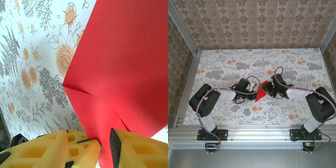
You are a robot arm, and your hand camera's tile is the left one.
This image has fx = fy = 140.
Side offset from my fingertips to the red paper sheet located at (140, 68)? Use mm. Approximately 38 mm to the right.
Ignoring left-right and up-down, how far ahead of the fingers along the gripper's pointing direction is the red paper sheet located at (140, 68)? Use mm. Estimated 28 mm.
